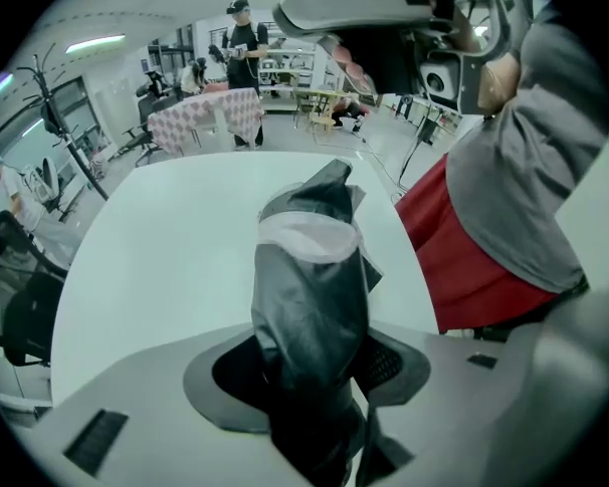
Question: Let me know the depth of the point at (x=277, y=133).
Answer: 214.0 cm

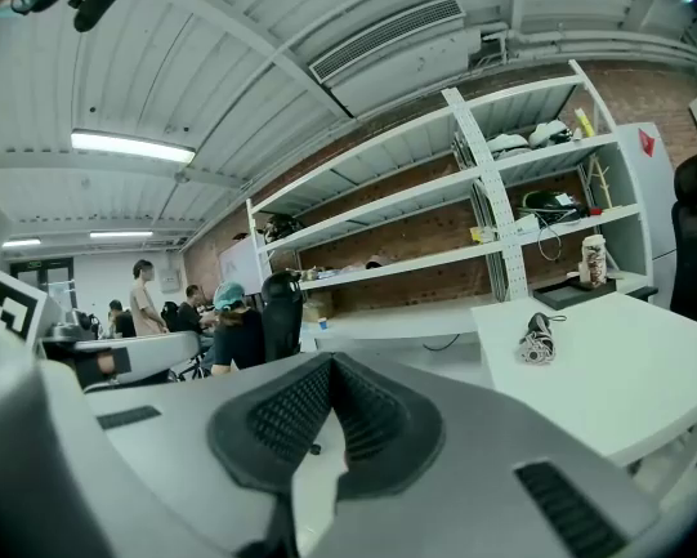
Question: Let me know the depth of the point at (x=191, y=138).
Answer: 149.2 cm

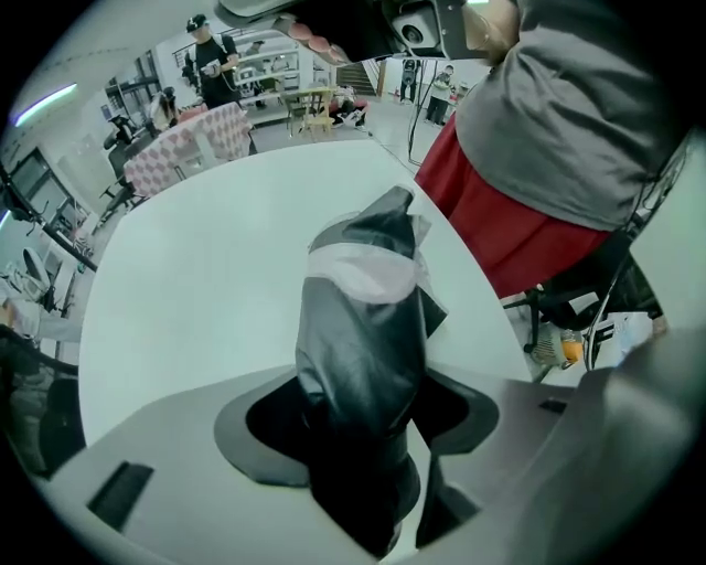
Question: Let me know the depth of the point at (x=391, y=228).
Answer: 8.9 cm

